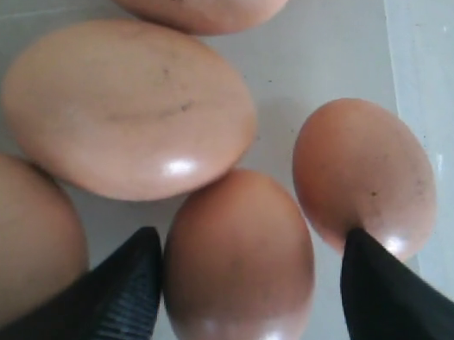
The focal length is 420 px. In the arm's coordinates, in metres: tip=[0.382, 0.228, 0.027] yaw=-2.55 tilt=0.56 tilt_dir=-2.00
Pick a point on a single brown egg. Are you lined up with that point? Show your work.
Single brown egg: at (238, 267)
Spot straight below the gripper: (254, 257)
Gap right in the picture ≈ -0.011 m
Gap up in the picture ≈ 0.003 m
Picture right, in the arm's axes = (cos(yaw), sin(yaw)) = (cos(-2.55), sin(-2.55)) = (-0.830, -0.558)
Picture up, in the arm's axes = (-sin(yaw), cos(yaw)) = (0.558, -0.830)
Move = gap right × picture right + gap up × picture up = -0.011 × (-0.830, -0.558) + 0.003 × (0.558, -0.830) = (0.011, 0.004) m
Target = tip + move = (0.382, 0.228) + (0.011, 0.004) = (0.393, 0.232) m
Distance to move = √(0.011² + 0.004²) = 0.012 m
Lined up (within 0.02 m)? 0.012 < 0.02, so yes
